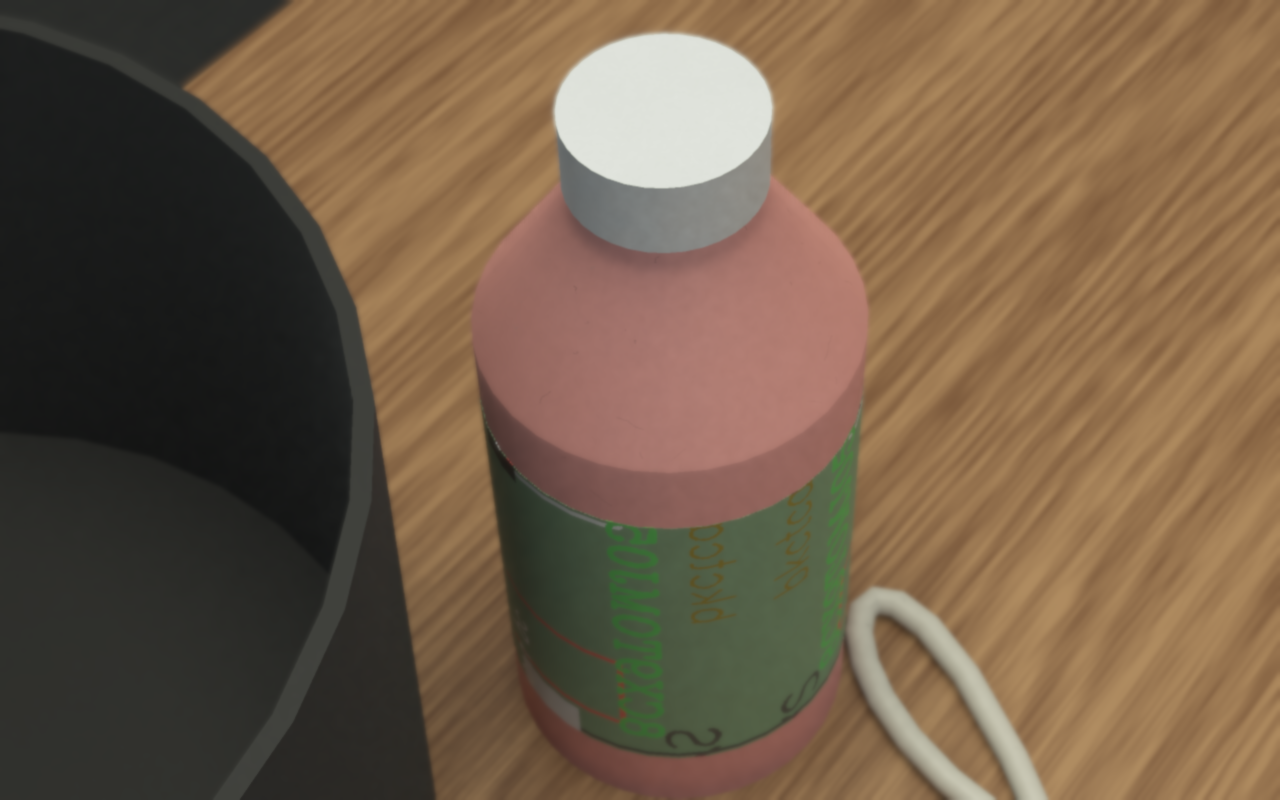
From the viewpoint of this shot, is the bottle at (672,429) under 20 cm away? Answer yes or no.

No.

Camera-to-point (68,478) range?

44.6 cm.

Please tell me the depth of point (372,326) as seen from the camera.

47.4 cm.

From where this photo was taken, how far away is point (233,352)?

39.9 cm.

